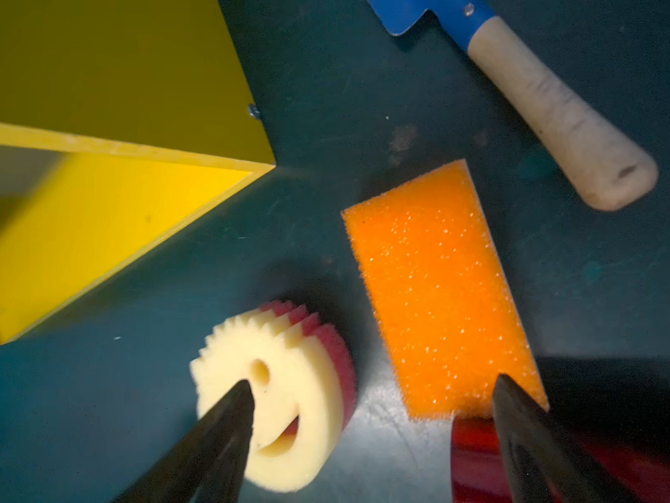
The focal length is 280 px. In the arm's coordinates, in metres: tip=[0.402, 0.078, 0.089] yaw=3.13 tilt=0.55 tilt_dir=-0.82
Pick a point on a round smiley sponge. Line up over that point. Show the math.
Round smiley sponge: pixel (274, 346)
Spot straight below the gripper: (407, 323)
Error right in the image ~ -0.072 m
Error up in the image ~ -0.017 m
Image right, in the arm's axes = (cos(yaw), sin(yaw)) = (cos(3.13), sin(3.13)) = (-1.000, 0.012)
Image up, in the arm's axes = (-sin(yaw), cos(yaw)) = (-0.012, -1.000)
Move = error right * image right + error up * image up = -0.072 * (-1.000, 0.012) + (-0.017) * (-0.012, -1.000) = (0.072, 0.016) m
Goal = tip + move = (0.402, 0.078) + (0.072, 0.016) = (0.474, 0.094) m
Length of the move = sqrt(0.072**2 + 0.016**2) = 0.074 m
Lined up before the move (within 0.02 m)? 0.074 >= 0.02, so no
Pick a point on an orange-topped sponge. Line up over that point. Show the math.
Orange-topped sponge: pixel (424, 250)
Spot straight below the gripper: (407, 323)
Error right in the image ~ 0.009 m
Error up in the image ~ 0.036 m
Image right, in the arm's axes = (cos(yaw), sin(yaw)) = (cos(3.13), sin(3.13)) = (-1.000, 0.012)
Image up, in the arm's axes = (-sin(yaw), cos(yaw)) = (-0.012, -1.000)
Move = error right * image right + error up * image up = 0.009 * (-1.000, 0.012) + 0.036 * (-0.012, -1.000) = (-0.009, -0.036) m
Goal = tip + move = (0.402, 0.078) + (-0.009, -0.036) = (0.393, 0.042) m
Length of the move = sqrt((-0.009)**2 + (-0.036)**2) = 0.037 m
Lined up before the move (within 0.02 m)? 0.037 >= 0.02, so no
